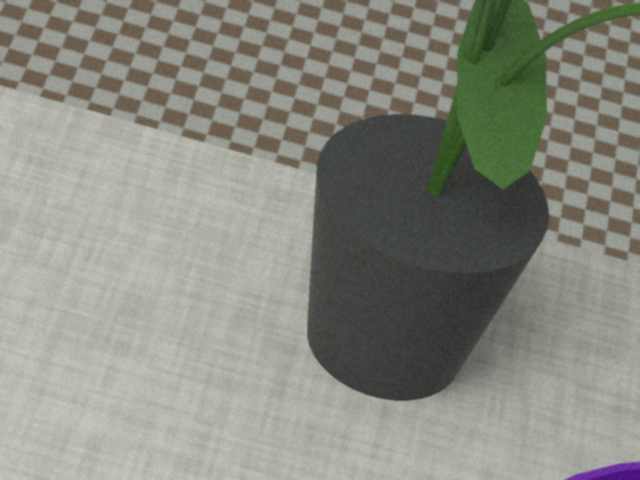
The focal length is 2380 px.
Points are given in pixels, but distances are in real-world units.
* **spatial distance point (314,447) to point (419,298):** 66 mm.
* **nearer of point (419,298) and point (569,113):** Point (419,298).
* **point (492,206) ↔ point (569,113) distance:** 1702 mm.
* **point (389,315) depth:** 811 mm.
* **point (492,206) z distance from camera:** 821 mm.
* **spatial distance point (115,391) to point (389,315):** 99 mm.
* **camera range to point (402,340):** 820 mm.
